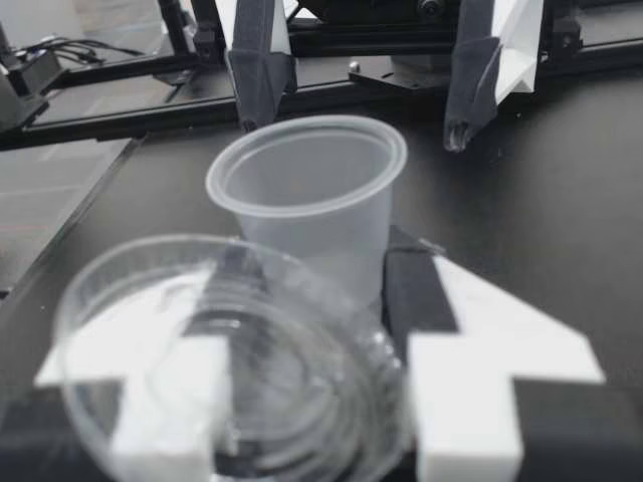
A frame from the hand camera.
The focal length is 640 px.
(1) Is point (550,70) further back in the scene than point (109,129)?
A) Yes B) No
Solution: B
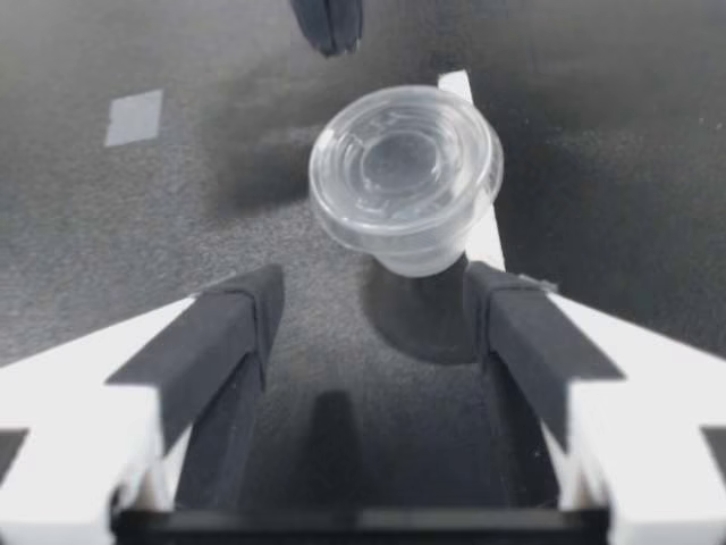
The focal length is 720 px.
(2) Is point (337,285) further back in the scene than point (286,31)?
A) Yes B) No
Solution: B
